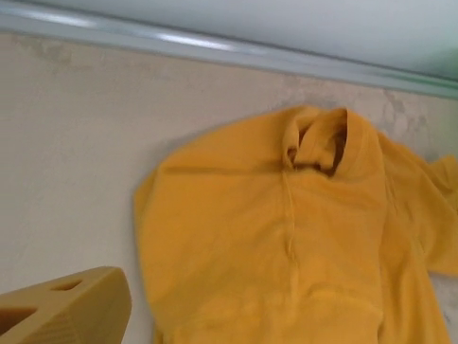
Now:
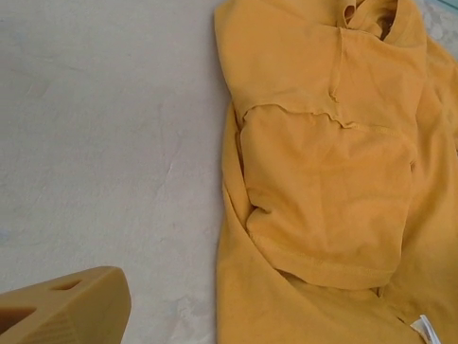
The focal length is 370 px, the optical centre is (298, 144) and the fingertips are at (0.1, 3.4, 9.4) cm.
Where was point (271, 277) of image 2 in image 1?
out of view
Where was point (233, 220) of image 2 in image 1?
out of view
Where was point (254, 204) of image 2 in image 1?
out of view
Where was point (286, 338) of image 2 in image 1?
out of view
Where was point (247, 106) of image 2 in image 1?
[172, 328]
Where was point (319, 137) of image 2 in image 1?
[265, 343]
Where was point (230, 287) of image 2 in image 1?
out of view
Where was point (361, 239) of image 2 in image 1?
out of view
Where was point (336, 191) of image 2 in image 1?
out of view
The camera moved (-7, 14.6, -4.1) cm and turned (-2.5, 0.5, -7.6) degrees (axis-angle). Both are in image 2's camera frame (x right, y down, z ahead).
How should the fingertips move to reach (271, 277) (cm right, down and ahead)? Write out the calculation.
Match in image 1: out of view, so can't triangulate
Depth ~ 28.4 cm
Right of the camera = (x - centre x) * depth / focal length = (271 - 298) * 28.4 / 370 = -2.1 cm
Down from the camera = (y - centre y) * depth / focal length = (277 - 144) * 28.4 / 370 = 10.2 cm
Offset = (right, down, depth) - fingertips = (-2.1, 10.2, 28.4) - (0.1, 3.4, 9.4) = (-2.2, 6.8, 19.0) cm
Between the fingers? no
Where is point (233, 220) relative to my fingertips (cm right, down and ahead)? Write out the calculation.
Match in image 1: out of view, so can't triangulate
Depth ~ 28.9 cm
Right of the camera = (x - centre x) * depth / focal length = (233 - 298) * 28.9 / 370 = -5.1 cm
Down from the camera = (y - centre y) * depth / focal length = (220 - 144) * 28.9 / 370 = 5.9 cm
Offset = (right, down, depth) - fingertips = (-5.1, 5.9, 28.9) - (0.1, 3.4, 9.4) = (-5.2, 2.5, 19.5) cm
Between the fingers? no
